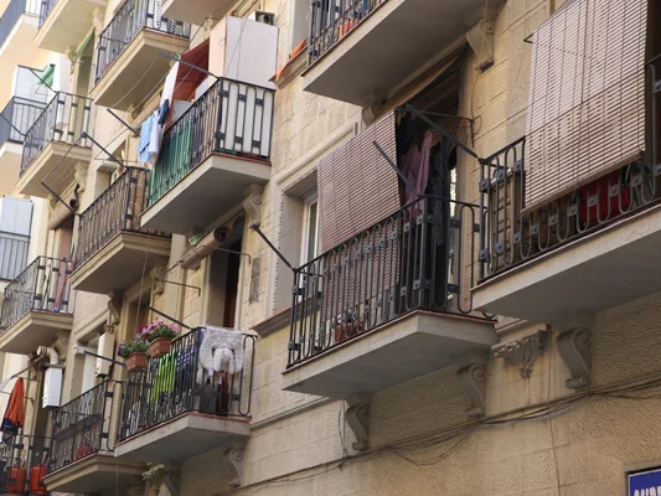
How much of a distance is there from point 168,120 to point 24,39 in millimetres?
14299

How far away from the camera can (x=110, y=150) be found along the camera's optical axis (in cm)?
2411

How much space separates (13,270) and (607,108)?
22070 mm

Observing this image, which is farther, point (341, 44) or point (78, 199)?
point (78, 199)

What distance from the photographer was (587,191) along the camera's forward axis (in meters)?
9.46

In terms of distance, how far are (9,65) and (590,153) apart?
85.0 ft

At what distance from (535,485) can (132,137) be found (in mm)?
14196

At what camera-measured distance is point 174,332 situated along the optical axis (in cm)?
1727

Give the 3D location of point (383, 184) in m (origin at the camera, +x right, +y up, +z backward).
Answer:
(0.50, 0.60, -12.68)

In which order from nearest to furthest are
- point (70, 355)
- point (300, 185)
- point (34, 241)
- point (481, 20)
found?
point (481, 20)
point (300, 185)
point (70, 355)
point (34, 241)

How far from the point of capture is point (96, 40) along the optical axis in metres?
26.6

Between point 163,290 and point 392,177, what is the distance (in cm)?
795

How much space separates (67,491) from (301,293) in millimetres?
8523

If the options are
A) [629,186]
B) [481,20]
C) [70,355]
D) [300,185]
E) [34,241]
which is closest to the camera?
[629,186]

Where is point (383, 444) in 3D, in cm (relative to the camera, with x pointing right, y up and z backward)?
(49, -181, -1253)

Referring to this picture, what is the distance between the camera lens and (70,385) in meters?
23.7

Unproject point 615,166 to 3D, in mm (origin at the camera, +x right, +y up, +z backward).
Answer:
(1888, 538, -8986)

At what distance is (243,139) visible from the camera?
1668cm

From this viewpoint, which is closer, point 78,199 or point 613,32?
point 613,32

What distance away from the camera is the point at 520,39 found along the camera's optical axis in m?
11.6

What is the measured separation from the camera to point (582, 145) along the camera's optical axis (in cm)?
946

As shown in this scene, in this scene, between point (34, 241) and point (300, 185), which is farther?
point (34, 241)

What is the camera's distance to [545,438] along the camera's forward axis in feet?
33.4
